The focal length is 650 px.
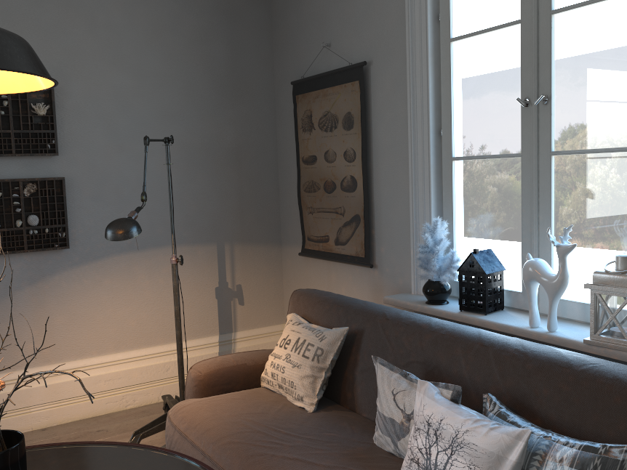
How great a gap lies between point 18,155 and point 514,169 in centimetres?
262

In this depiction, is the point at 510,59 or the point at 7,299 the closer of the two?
the point at 510,59

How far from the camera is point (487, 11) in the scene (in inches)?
113

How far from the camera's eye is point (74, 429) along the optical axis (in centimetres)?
369

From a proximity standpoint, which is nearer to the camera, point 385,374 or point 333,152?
point 385,374

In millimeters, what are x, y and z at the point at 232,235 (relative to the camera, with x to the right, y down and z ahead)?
(-547, 0, 4345)

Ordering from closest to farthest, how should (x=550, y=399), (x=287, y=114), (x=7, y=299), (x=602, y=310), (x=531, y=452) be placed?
(x=531, y=452) → (x=550, y=399) → (x=602, y=310) → (x=7, y=299) → (x=287, y=114)

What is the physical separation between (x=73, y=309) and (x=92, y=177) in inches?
31.1

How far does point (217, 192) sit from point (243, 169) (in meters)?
0.24

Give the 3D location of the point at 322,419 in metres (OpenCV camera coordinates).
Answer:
(0.04, 0.74, 2.58)

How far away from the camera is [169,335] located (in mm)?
4153

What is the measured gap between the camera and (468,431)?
72.5 inches

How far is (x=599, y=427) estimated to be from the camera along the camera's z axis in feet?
5.84

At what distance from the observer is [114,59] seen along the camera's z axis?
152 inches

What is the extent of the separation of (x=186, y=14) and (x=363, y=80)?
133 cm

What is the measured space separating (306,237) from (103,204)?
1.28 m

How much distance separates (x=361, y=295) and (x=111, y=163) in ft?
5.58

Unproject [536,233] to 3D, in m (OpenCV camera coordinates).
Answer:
(0.94, -0.01, 2.72)

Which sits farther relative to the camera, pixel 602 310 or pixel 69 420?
pixel 69 420

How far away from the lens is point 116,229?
2602 mm

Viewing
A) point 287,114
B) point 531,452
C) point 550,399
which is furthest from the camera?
point 287,114

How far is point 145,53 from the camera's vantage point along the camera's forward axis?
396 centimetres

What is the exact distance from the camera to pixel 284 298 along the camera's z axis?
15.0ft
